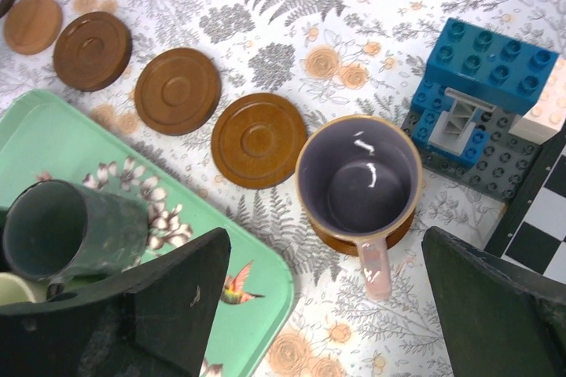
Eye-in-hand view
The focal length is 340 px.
Regarding the picture, is the dark green cup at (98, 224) down or up from the end coaster at (178, 89)?
A: down
B: up
A: down
Which side should the dark green cup be moved toward, right or left in this photo, to come in line with the gripper?
A: left
B: right
B: right
If the gripper moves 20 cm straight forward, do its fingertips overshoot the position level with the end coaster at (178, 89)?
A: No
B: Yes
A: No
Which direction should the gripper move sideways to line up with the end coaster at (178, 89)?
A: right
B: left
B: left
Would a 4 cm advance of the gripper push its fingertips past the spot where they're even with the dark green cup?
A: No
B: Yes
A: No
